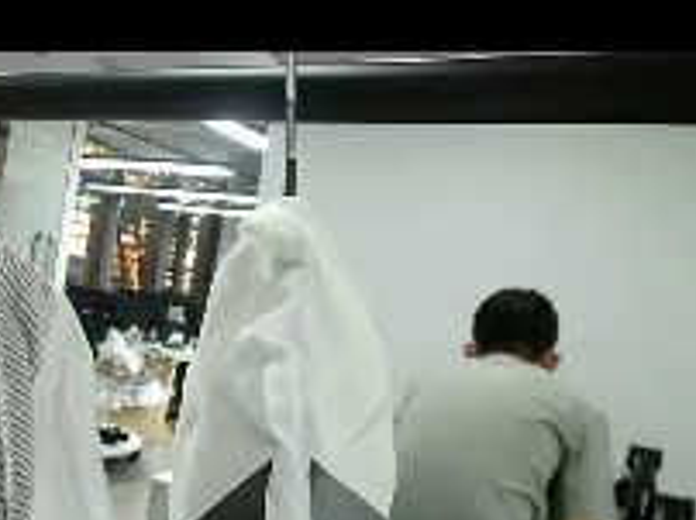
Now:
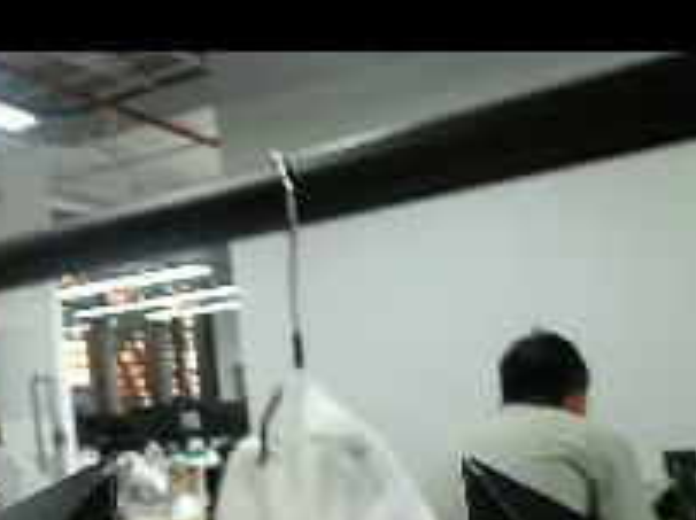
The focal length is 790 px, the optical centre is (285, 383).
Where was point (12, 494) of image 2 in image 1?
[45, 321]
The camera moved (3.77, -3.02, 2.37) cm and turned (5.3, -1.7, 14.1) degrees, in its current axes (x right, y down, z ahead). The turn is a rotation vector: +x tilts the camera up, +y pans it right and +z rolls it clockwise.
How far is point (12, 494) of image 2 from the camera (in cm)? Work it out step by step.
Same point in image 1: (45, 321)
Lens distortion: small
Corrected for the turn = (45, 321) rotated by (-5.3, 1.7, -14.1) degrees = (71, 451)
Shift in x = 71 − 12 = 59 px
Pixels from centre = 71 − 285 = -214 px
Depth = (focal length × move right − pixels from centre × move ahead) / shift = (790 × 3.77 − (-214) × 2.37) / 59 = (2978.3 − (-507.18)) / 59 = 3485.48 / 59 = 59.1 cm
